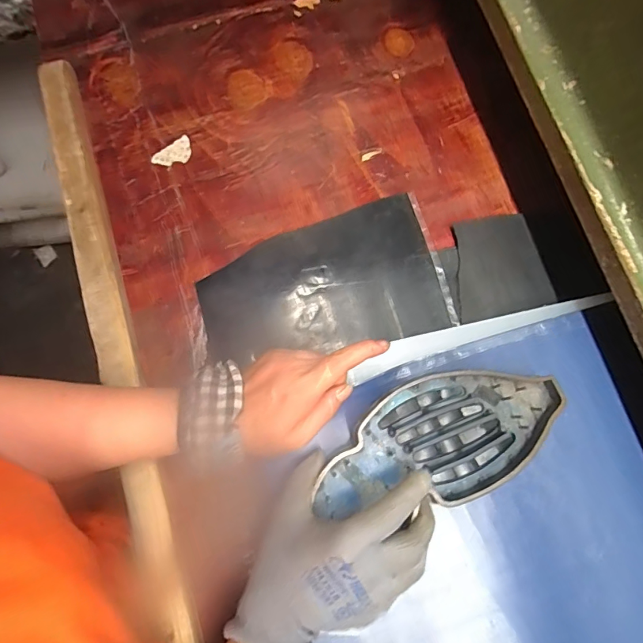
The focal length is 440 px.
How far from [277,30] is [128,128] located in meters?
0.210

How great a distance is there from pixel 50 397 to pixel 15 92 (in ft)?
3.991

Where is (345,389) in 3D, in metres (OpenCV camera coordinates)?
(0.020, 0.056, 0.359)

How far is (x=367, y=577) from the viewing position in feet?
0.950

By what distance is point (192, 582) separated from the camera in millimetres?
376

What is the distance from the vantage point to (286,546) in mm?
304

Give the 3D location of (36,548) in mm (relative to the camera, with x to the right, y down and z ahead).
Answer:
(-138, 110, 213)

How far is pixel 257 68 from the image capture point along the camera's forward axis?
505mm

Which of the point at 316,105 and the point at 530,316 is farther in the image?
the point at 316,105

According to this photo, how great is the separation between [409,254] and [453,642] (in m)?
0.336

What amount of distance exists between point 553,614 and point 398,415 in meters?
0.194

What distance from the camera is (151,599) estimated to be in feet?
1.163

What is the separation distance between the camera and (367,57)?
511 millimetres

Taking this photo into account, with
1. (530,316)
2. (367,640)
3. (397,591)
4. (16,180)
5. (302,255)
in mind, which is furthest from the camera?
(16,180)

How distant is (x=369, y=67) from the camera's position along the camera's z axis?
19.97 inches

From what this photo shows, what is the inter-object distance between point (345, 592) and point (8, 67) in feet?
4.510

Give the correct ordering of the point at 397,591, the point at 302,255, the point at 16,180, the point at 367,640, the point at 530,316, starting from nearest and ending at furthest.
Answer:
1. the point at 397,591
2. the point at 367,640
3. the point at 530,316
4. the point at 302,255
5. the point at 16,180

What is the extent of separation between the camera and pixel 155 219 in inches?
17.94

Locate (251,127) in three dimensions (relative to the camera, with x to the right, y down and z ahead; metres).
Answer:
(-0.077, -0.214, 0.484)

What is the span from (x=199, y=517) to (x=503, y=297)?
0.356 metres

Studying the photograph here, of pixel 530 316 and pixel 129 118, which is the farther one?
pixel 129 118

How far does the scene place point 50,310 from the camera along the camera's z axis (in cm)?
138.6

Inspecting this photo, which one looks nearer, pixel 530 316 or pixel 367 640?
pixel 367 640
